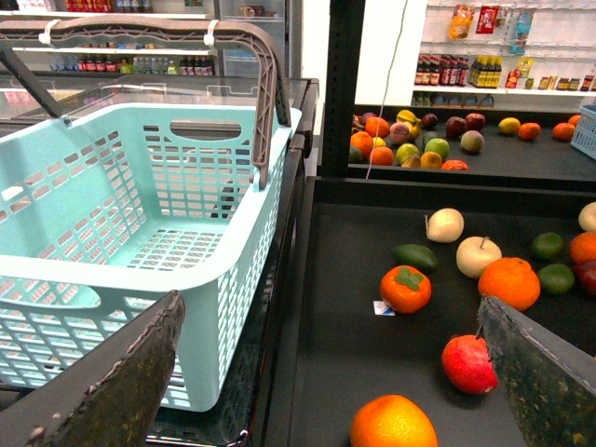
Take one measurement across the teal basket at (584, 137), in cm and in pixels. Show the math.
Real size ≈ 17.9 cm
Edges: (583, 106), (583, 152)
Size in the image = 152 - 106 = 46 px
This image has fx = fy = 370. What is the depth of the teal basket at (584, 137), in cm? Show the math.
Depth = focal length * real size / size in the image = 370 * 17.9 / 46 = 144.0 cm
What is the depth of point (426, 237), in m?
0.872
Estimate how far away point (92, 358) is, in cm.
7.1
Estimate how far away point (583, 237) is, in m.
0.796
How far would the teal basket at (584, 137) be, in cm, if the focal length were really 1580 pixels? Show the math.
Depth = focal length * real size / size in the image = 1580 * 17.9 / 46 = 614.8 cm
